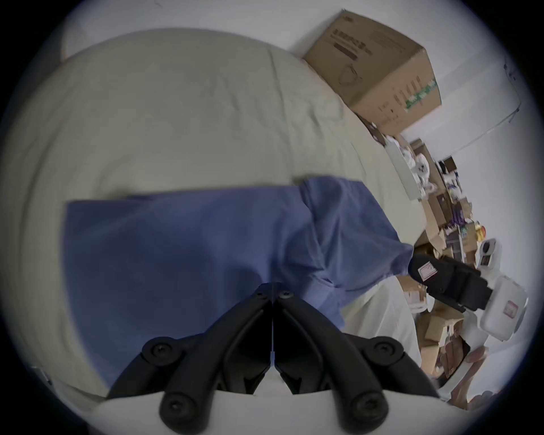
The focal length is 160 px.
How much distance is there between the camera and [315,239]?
0.15 metres

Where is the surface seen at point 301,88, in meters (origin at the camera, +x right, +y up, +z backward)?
(0.084, 0.369, -0.358)

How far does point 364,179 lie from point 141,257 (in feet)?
1.30

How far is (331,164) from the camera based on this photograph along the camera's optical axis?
0.867 feet

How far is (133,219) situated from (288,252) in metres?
0.14

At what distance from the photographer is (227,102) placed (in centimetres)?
20.1

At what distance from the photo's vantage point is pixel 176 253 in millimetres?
115

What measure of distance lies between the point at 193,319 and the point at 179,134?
0.619 ft

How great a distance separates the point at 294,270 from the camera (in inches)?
5.82

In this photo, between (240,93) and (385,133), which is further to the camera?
(385,133)

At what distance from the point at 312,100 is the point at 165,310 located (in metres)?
0.51

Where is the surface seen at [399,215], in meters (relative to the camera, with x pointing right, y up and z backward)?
(0.376, 0.007, -0.381)

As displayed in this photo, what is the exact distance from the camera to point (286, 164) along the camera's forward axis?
207mm

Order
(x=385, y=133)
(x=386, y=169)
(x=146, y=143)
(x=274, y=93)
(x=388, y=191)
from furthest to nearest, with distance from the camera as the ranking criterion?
(x=385, y=133) → (x=386, y=169) → (x=388, y=191) → (x=274, y=93) → (x=146, y=143)

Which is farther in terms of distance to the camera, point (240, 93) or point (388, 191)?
point (388, 191)

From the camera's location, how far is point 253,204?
158 millimetres

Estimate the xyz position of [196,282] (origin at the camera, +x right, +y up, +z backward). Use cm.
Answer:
(-6.2, -5.3, -11.6)

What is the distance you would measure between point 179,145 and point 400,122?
1.07 m

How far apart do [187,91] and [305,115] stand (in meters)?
0.23

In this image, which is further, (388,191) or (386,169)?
(386,169)

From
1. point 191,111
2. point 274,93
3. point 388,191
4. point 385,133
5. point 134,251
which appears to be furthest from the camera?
point 385,133

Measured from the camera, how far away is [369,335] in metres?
0.19

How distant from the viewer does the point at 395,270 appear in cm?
17.9
